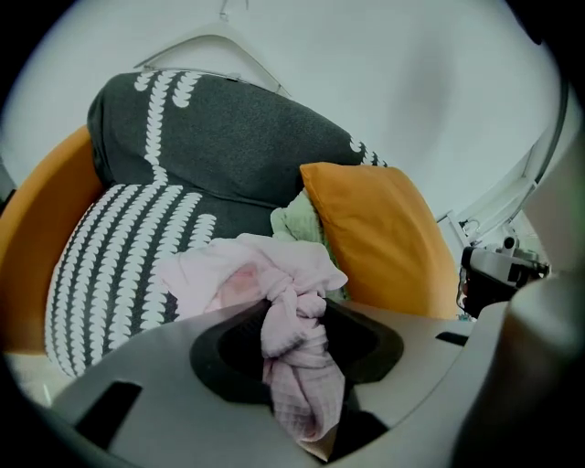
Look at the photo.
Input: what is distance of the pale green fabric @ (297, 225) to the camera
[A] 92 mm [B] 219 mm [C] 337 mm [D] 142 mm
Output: C
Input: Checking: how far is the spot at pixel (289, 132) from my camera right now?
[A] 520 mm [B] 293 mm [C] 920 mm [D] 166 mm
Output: B
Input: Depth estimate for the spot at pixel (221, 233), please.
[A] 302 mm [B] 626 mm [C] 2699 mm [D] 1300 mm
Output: A
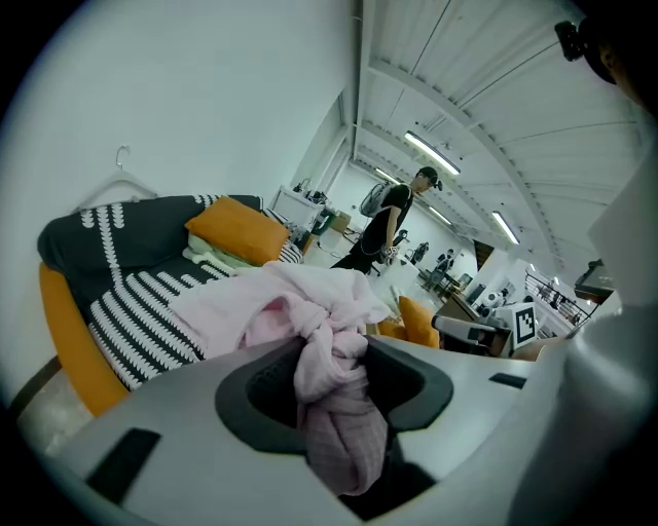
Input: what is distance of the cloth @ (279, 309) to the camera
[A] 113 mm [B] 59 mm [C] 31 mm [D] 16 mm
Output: A
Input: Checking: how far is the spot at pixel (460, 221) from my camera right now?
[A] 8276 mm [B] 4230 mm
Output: B
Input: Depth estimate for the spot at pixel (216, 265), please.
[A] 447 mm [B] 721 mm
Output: B
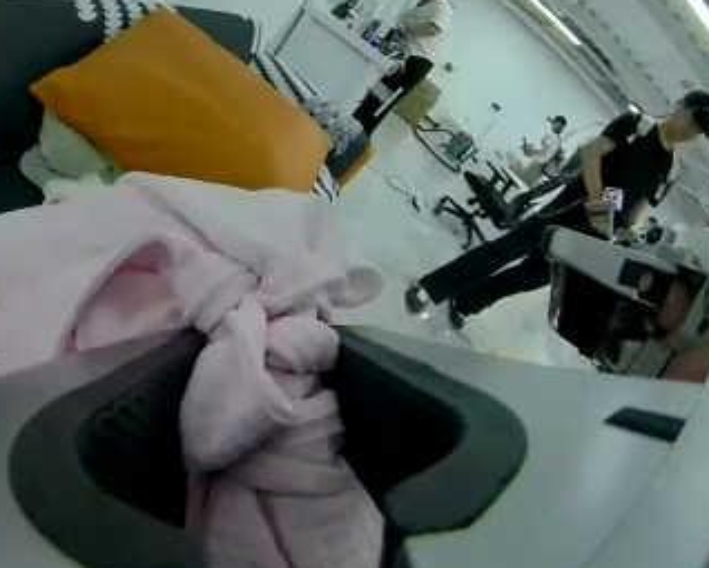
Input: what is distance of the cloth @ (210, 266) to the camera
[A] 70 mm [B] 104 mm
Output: B
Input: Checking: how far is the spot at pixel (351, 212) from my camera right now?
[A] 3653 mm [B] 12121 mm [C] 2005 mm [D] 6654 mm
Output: C
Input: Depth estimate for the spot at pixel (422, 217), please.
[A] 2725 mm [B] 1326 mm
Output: A
